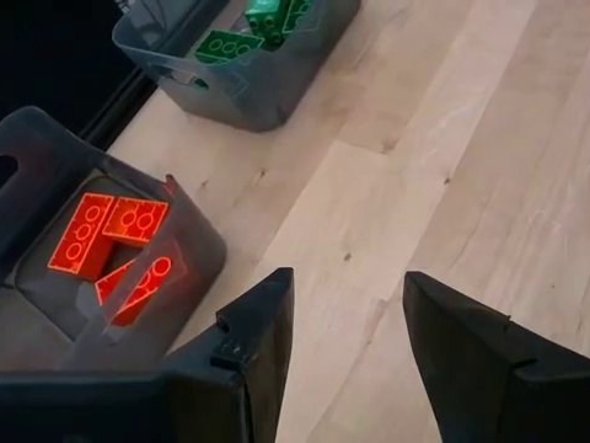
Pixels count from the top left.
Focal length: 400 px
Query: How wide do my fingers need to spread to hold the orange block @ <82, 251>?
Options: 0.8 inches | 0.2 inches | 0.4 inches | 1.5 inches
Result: 1.5 inches
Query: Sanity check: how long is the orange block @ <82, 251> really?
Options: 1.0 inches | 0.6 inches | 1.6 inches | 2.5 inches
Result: 2.5 inches
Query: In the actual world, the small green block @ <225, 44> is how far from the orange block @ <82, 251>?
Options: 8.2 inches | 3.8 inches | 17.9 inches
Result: 8.2 inches
